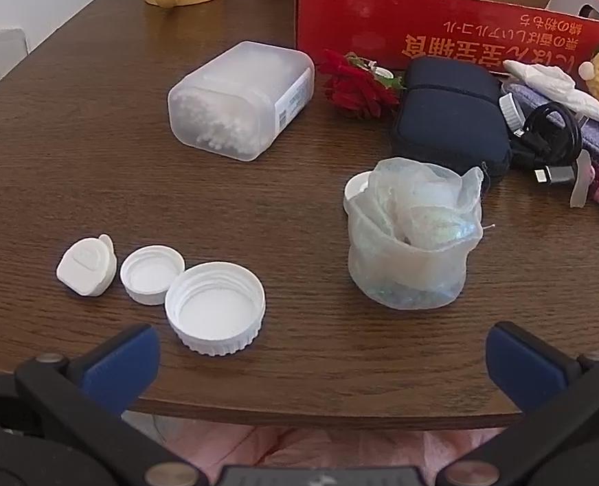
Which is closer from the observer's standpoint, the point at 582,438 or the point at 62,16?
the point at 582,438

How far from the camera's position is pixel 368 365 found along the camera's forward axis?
8.12 inches

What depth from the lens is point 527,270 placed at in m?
0.244

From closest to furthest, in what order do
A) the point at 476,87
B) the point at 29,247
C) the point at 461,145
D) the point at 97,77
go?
the point at 29,247 → the point at 461,145 → the point at 476,87 → the point at 97,77

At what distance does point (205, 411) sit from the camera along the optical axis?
0.633 ft

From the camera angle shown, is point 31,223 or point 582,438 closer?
point 582,438

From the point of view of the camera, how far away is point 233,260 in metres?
0.247

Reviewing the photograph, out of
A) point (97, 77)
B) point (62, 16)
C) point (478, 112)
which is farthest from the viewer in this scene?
point (62, 16)

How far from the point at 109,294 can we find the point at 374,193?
0.129 meters

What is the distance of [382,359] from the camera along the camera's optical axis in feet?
0.683

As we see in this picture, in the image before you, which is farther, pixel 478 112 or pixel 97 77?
pixel 97 77

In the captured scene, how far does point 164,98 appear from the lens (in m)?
0.363

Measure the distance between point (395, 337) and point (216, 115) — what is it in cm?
16.3

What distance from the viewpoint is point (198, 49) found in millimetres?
427

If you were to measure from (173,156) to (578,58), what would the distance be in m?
0.342

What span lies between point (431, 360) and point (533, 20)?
11.93 inches

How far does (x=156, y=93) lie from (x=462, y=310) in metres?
0.272

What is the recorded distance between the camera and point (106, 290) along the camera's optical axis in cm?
23.0

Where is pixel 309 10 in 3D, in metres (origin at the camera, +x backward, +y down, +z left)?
(-0.367, -0.178, -0.006)

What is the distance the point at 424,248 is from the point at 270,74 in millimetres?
166

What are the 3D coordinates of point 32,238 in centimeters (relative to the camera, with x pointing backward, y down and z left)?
(-25.3, 0.0, 14.5)

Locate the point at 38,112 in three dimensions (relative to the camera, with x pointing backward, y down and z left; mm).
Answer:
(-350, -97, 203)

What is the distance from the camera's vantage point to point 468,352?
0.210 meters
